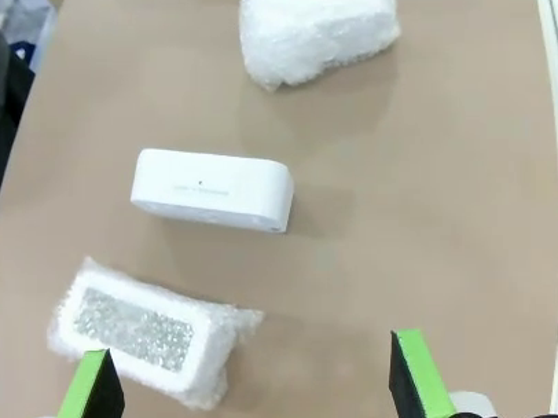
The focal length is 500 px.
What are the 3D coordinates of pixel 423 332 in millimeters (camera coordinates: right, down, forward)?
(127, 106, 415)

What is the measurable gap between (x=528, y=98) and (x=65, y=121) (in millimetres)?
504

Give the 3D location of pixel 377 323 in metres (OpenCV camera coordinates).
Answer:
(0.086, 0.099, 0.423)

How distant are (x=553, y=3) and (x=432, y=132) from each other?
404mm

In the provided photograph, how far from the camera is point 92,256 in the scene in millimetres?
478

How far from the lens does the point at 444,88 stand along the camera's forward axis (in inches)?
18.73

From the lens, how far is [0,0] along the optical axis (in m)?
1.786

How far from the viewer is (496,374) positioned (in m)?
0.394

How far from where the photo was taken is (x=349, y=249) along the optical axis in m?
0.445

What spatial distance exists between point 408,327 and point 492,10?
1.164 ft

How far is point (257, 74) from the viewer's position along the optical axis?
473 millimetres

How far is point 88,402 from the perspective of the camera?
11.5 centimetres

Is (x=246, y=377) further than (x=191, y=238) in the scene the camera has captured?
No

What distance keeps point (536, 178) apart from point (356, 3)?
236 mm

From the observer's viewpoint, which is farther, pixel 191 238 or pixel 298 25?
pixel 191 238

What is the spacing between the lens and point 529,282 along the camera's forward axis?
41.2 centimetres

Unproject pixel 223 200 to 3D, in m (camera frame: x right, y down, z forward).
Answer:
(-0.045, -0.007, 0.400)

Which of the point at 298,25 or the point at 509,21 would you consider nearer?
the point at 298,25

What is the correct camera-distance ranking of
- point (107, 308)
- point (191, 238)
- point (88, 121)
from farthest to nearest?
point (88, 121), point (191, 238), point (107, 308)

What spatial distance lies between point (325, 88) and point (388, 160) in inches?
3.88

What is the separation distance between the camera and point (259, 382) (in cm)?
42.3

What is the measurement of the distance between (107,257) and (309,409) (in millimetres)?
243

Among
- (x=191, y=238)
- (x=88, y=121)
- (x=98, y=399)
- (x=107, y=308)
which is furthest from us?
(x=88, y=121)
